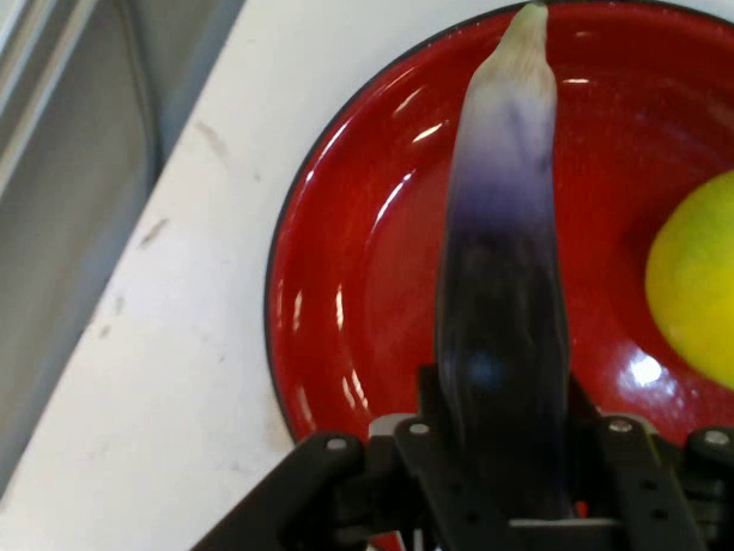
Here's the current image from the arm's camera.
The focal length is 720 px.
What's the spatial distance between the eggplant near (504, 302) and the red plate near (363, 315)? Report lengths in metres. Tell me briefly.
~0.181 m
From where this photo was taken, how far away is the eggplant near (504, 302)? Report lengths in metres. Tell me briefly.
The camera is 0.153 m from the eggplant near (504, 302).
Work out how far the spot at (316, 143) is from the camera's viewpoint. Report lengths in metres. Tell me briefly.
Maybe 0.304 m.
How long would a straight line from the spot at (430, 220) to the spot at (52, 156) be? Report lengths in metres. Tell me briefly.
Approximately 0.333 m.
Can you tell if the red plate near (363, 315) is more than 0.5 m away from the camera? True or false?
False.
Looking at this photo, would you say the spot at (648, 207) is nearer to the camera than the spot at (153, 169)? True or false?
True.
